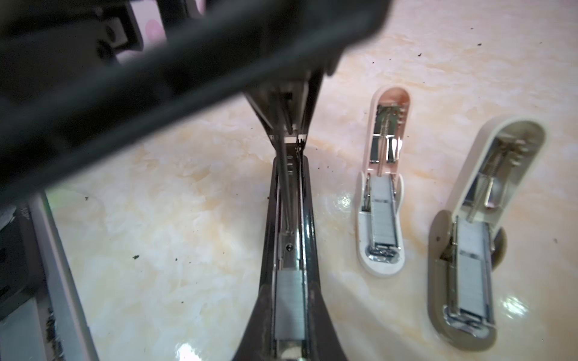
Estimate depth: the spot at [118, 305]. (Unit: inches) Roughly 5.3 inches.
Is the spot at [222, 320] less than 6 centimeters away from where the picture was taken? no
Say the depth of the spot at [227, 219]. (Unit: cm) It's 16.4 centimeters away.
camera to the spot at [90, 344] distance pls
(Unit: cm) About 12.4 centimeters.
